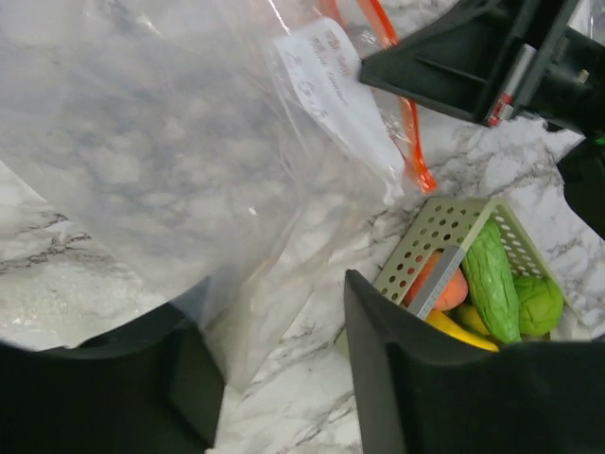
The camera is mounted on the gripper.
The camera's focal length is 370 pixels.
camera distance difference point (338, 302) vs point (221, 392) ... 25 centimeters
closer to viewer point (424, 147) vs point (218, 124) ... point (218, 124)
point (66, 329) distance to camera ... 26 centimeters
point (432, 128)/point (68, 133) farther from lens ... point (432, 128)
